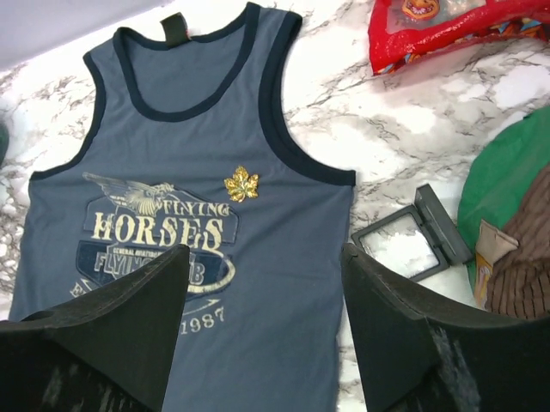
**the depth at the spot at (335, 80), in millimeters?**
Approximately 398 mm

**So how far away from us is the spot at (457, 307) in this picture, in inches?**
Approximately 3.1 in

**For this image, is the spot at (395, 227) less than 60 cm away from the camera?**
Yes

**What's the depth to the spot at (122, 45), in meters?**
Approximately 0.507 m

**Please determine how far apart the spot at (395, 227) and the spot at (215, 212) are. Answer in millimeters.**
Approximately 209 mm

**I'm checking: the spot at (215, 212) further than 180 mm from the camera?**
Yes

